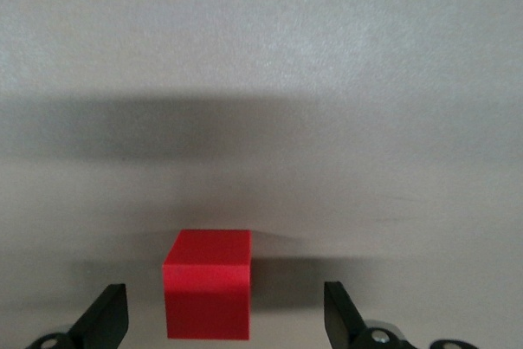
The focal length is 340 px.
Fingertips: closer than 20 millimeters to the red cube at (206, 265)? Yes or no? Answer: No.
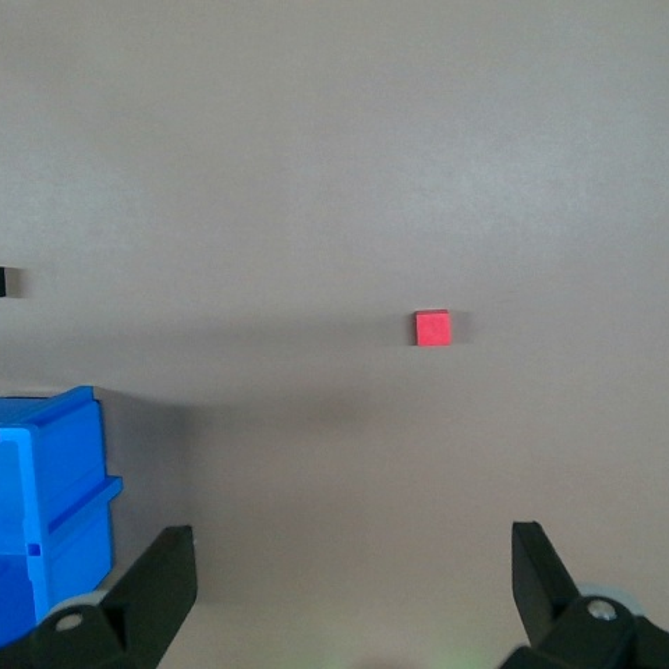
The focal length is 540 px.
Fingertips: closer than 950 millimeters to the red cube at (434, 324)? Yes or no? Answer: Yes.
